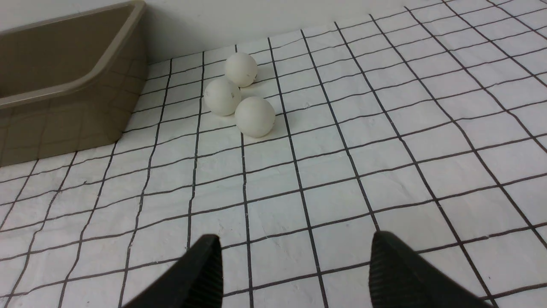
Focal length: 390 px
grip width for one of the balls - 4 cm
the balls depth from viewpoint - 38 cm
